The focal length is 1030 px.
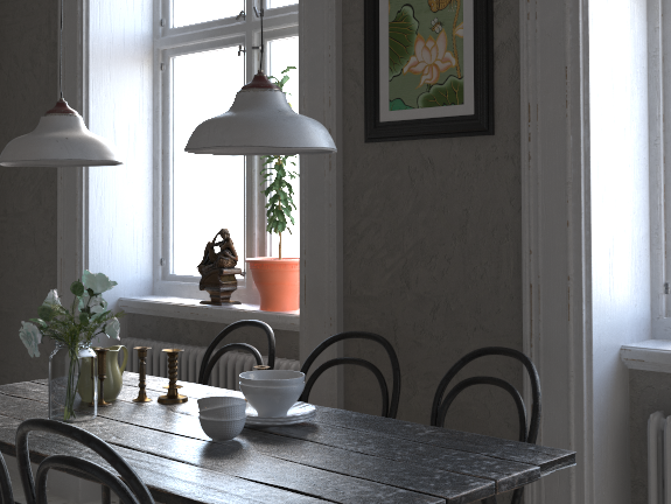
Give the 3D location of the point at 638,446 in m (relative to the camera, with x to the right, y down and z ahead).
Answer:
(0.90, 0.57, 3.14)

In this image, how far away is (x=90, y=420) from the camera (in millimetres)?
2869

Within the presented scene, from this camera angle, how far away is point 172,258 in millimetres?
4950

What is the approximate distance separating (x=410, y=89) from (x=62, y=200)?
207 cm

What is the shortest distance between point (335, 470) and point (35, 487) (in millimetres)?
651

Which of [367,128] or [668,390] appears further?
[367,128]

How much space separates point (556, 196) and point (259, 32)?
1.89m

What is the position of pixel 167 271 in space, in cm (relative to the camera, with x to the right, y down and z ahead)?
(-80, 9, 492)

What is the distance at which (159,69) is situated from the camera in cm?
489

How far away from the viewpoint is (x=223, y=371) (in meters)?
4.25

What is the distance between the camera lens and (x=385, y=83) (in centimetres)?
346

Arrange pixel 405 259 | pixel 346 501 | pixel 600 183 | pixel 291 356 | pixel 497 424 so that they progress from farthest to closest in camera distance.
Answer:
pixel 291 356, pixel 405 259, pixel 497 424, pixel 600 183, pixel 346 501

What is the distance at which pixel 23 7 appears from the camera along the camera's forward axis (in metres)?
5.01

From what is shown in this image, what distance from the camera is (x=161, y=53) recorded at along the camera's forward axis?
16.1ft

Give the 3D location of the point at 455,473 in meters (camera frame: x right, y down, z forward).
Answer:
(0.27, 0.49, 2.34)

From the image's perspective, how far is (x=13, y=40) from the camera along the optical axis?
5085 millimetres

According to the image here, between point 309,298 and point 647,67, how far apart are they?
4.53 feet

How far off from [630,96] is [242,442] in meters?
1.57

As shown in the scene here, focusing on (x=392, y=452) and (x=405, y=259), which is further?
(x=405, y=259)

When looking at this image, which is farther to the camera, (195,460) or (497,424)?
(497,424)

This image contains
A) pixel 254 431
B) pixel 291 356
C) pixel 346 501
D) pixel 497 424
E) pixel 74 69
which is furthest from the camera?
pixel 74 69

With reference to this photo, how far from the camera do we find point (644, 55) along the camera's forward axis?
10.5 ft

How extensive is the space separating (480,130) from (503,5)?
15.3 inches
